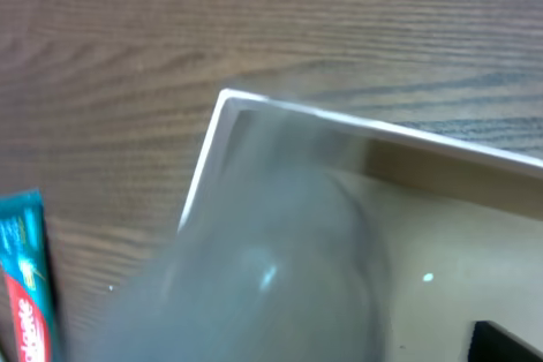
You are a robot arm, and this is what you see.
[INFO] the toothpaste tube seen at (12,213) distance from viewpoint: 9.3 inches
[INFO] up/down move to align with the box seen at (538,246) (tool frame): 1.0 inches down
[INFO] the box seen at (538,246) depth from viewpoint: 7.4 inches
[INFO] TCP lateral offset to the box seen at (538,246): 4.4 inches right
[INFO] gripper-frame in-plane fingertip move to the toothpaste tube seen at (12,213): 7.8 inches left and 1.2 inches down
